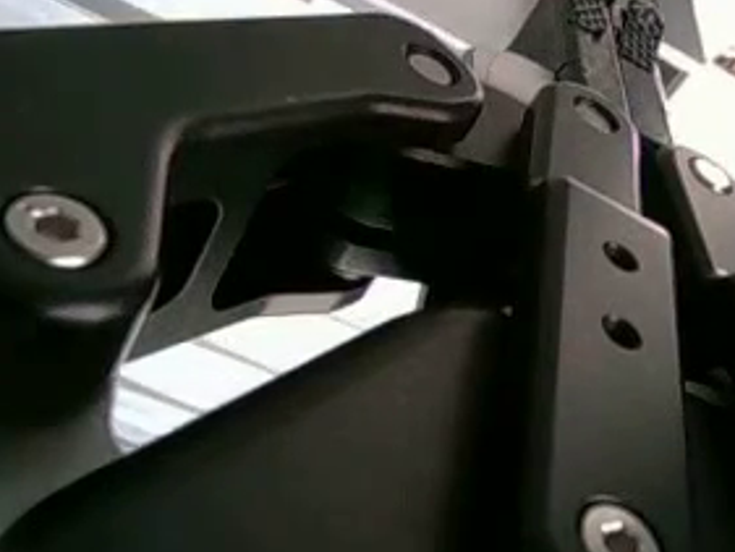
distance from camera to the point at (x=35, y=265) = 75 mm.
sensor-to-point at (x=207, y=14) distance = 313 mm.
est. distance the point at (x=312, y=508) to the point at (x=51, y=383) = 21 mm.
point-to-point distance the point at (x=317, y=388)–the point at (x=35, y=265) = 22 mm.
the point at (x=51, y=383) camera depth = 78 mm.
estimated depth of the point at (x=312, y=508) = 72 mm.
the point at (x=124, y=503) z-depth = 68 mm.
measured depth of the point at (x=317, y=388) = 82 mm.
